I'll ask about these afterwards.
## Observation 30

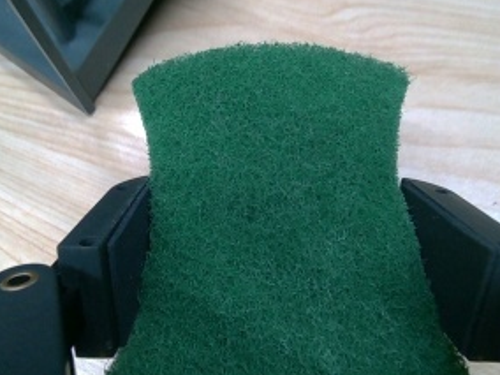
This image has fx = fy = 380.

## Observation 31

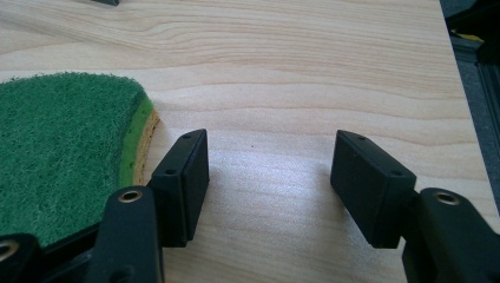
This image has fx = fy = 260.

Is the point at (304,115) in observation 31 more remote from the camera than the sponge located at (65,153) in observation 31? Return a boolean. true
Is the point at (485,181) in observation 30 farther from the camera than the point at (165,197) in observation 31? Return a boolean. true
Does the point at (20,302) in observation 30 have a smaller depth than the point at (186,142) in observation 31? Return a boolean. true
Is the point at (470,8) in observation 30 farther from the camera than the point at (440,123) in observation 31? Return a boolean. true
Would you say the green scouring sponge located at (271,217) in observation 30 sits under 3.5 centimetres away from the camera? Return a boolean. false
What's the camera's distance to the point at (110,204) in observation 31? approximately 6 centimetres
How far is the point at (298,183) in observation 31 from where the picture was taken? approximately 11 centimetres
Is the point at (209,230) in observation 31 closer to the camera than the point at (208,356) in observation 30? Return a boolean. false
